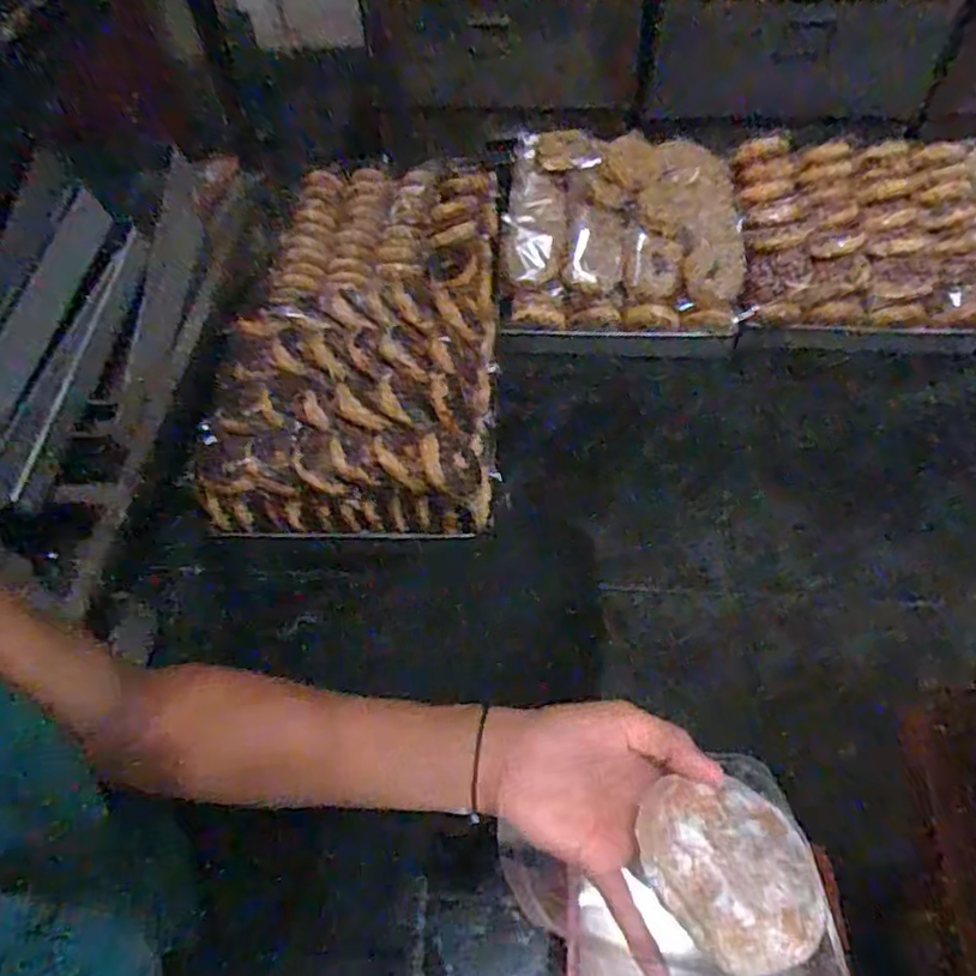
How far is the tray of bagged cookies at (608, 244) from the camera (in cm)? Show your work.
Edge pixels: (500, 237), (743, 237)
Actual span ≈ 41.8 cm
Span in pixels = 743 - 500 = 243 px
Focal length ≈ 730 px
Distance from the camera = focal length · actual span / span in pixels = 730 · 41.8 / 243 = 125.6 cm
